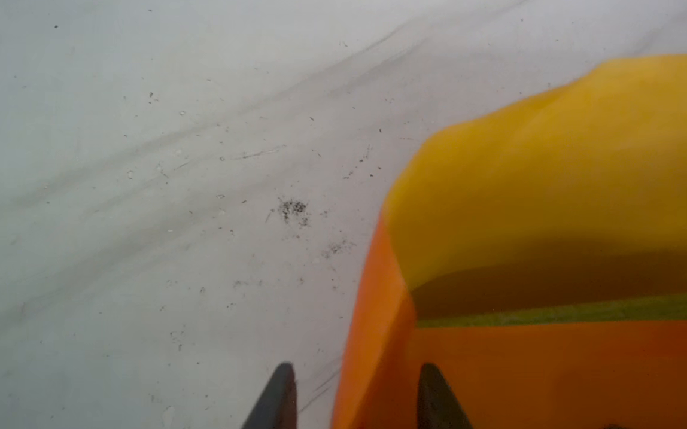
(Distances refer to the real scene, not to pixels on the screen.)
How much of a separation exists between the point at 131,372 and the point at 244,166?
128mm

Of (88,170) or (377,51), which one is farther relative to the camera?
(377,51)

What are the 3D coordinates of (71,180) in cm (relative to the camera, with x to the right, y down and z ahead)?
(-18.2, -2.3, 27.8)

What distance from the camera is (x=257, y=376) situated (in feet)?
0.770

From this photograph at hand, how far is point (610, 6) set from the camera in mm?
316

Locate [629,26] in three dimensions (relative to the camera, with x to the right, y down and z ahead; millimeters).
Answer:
(239, -147, 309)

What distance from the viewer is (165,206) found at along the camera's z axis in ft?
0.884

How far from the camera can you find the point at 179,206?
0.883 ft

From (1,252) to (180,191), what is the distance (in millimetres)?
110

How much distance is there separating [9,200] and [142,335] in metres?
0.132

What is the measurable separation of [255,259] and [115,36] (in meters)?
0.216

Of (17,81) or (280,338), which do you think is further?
(17,81)

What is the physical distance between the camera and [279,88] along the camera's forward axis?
297 mm

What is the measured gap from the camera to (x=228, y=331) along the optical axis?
24.3 centimetres

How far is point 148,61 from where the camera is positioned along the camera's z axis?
1.014ft

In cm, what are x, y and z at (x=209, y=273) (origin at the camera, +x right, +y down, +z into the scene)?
(-8.1, 3.2, 25.4)

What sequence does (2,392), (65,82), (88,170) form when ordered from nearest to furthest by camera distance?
(2,392)
(88,170)
(65,82)

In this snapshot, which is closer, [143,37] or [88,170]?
[88,170]

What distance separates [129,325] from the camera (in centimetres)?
24.6

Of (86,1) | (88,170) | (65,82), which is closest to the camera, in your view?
(88,170)

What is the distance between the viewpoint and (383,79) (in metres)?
0.297

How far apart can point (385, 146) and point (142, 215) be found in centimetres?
16.5

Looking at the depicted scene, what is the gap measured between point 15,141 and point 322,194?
0.221m
